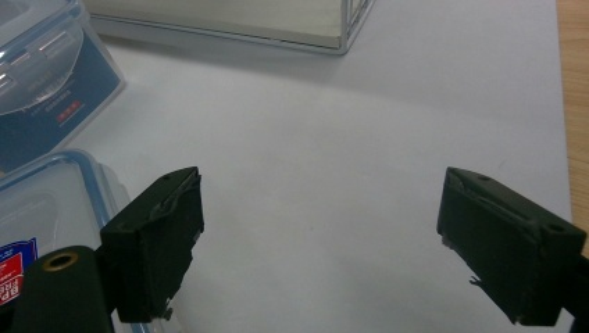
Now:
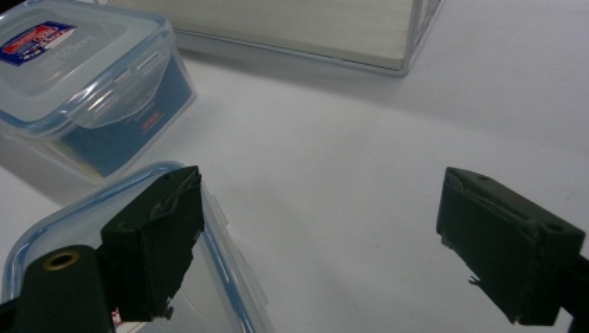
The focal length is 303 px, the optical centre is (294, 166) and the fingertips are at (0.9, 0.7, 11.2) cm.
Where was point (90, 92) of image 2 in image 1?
out of view
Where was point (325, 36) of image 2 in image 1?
[261, 17]
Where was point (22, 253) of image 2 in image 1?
out of view
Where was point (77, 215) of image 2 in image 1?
out of view
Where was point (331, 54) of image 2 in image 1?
[268, 35]
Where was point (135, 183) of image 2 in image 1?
[28, 175]
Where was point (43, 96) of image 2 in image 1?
out of view
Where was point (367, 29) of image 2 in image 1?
[304, 9]
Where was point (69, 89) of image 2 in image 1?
out of view
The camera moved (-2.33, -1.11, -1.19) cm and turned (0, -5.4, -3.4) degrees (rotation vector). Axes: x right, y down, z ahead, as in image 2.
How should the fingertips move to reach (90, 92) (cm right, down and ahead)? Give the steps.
Match in image 1: out of view, so can't triangulate
Estimated depth ~ 18.8 cm
Right of the camera = (x - centre x) * depth / focal length = (90 - 294) * 18.8 / 303 = -12.7 cm
Down from the camera = (y - centre y) * depth / focal length = (92 - 166) * 18.8 / 303 = -4.6 cm
Offset = (right, down, depth) - fingertips = (-12.7, -4.6, 18.8) - (0.9, 0.7, 11.2) = (-13.6, -5.3, 7.6) cm
Would closing now pinch that exact spot? no
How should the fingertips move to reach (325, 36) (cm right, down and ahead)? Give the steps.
Match in image 1: (261, 17)
Lens distortion: small
With the camera's turn undone = (261, 17) rotated by (0, 5.4, 3.4) degrees = (299, 17)
Shift in x = 299 - 325 = -26 px
Pixels from centre = 299 - 294 = 5 px
Depth = (focal length * move right - pixels from centre * move ahead) / shift = (303 * (-2.33) - 5 * (-1.19)) / (-26) = (-705.99 - (-5.95)) / (-26) = -700.04 / (-26) = 26.9 cm
Right of the camera = (x - centre x) * depth / focal length = (325 - 294) * 26.9 / 303 = 2.8 cm
Down from the camera = (y - centre y) * depth / focal length = (36 - 166) * 26.9 / 303 = -11.5 cm
Offset = (right, down, depth) - fingertips = (2.8, -11.5, 26.9) - (0.9, 0.7, 11.2) = (1.9, -12.2, 15.7) cm
Would closing now pinch that exact spot? no
